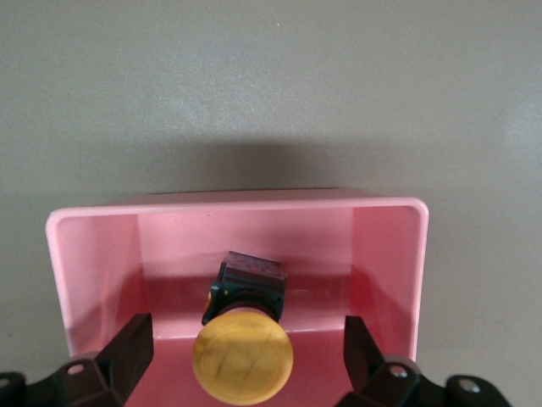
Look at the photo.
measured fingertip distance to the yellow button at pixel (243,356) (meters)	0.04
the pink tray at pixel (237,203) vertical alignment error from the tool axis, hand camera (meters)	0.06 up
